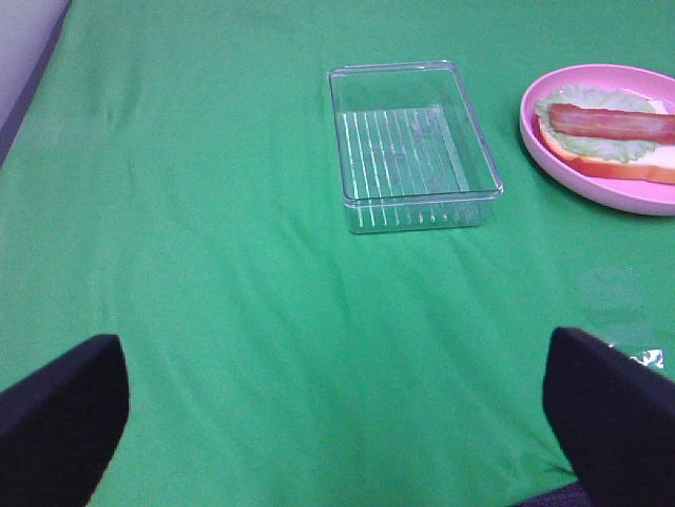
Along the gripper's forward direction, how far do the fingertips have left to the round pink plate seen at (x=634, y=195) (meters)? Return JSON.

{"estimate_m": 0.326}

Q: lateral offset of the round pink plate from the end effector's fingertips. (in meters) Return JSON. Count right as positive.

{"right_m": 0.261}

